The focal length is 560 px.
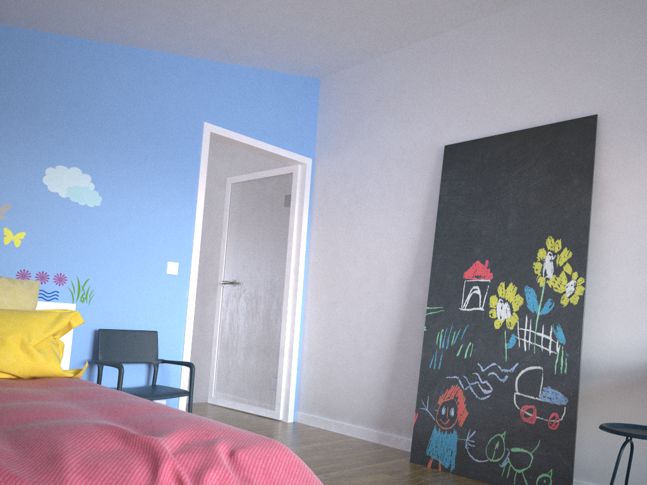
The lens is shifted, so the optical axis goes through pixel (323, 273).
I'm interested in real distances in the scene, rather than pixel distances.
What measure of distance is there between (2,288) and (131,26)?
1.63m

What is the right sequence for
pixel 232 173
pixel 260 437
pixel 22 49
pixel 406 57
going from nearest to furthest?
pixel 260 437, pixel 22 49, pixel 406 57, pixel 232 173

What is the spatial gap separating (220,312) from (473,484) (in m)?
2.82

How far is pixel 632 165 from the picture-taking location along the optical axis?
288 cm

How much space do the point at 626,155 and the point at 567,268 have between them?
2.15 feet

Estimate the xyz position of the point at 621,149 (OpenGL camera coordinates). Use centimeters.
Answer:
(156, 64, -292)

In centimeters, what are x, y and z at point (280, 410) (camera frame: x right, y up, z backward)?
(-34, -109, -442)

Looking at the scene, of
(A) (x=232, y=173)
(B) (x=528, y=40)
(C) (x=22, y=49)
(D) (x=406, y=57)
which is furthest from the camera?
(A) (x=232, y=173)

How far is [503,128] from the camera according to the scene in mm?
3422

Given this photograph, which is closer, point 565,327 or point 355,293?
point 565,327

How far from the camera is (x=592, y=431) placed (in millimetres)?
2869

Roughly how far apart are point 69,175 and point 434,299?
230cm

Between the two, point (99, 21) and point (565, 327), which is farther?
point (99, 21)

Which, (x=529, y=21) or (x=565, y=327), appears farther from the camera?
(x=529, y=21)

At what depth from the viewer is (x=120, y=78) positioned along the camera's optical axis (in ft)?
11.4

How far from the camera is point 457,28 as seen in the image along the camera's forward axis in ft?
12.3

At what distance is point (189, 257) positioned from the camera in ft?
12.5

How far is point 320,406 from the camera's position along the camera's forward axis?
4272 mm

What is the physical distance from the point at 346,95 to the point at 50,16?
220 centimetres

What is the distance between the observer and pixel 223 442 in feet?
5.21

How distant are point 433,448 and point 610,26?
100 inches

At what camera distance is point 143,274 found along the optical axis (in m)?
3.56

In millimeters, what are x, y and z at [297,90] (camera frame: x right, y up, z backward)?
(-206, 1473, -4511)
